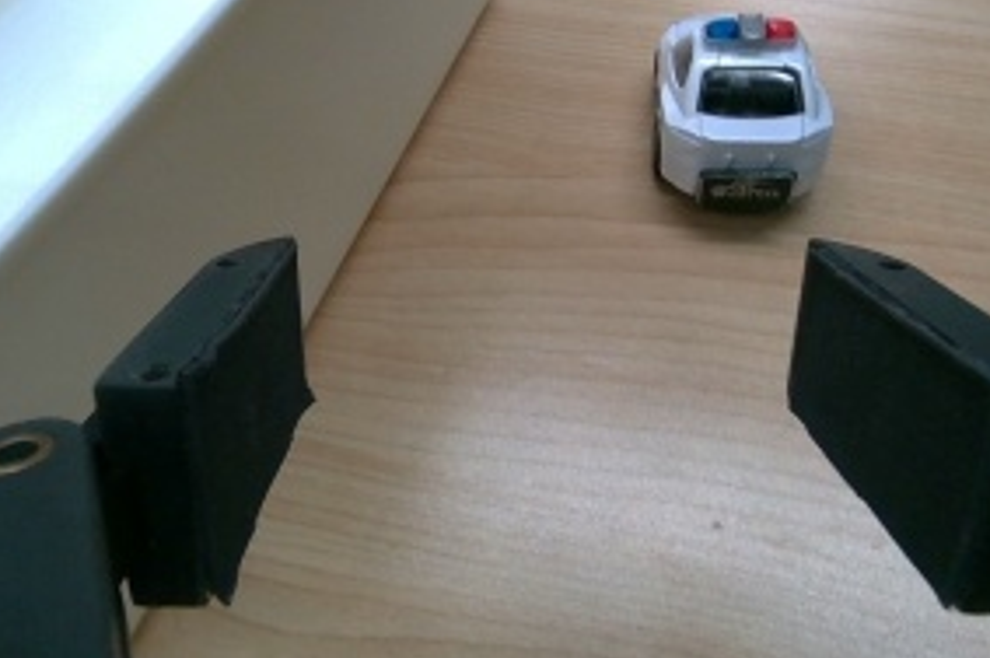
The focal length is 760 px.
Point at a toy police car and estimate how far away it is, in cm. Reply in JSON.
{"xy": [743, 103], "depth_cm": 17.9}
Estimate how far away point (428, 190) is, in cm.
21.2
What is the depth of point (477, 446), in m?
0.166
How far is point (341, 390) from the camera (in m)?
0.178
